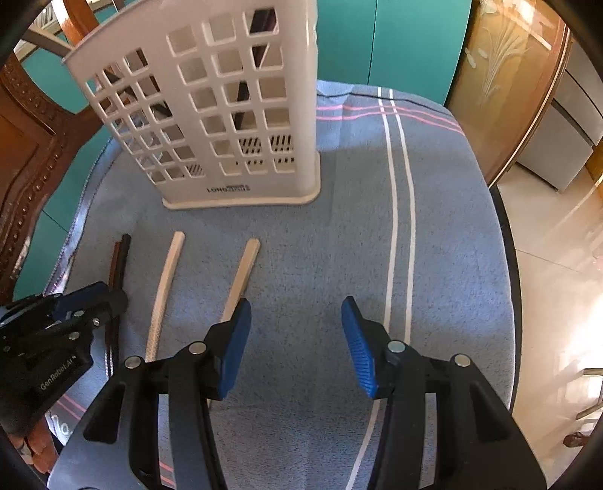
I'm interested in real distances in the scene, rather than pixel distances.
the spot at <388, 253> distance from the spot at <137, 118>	0.18 meters
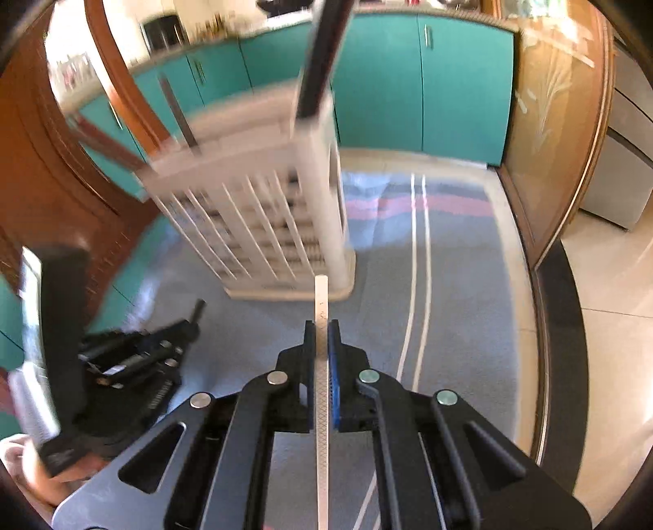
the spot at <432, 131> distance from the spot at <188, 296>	1.20 meters
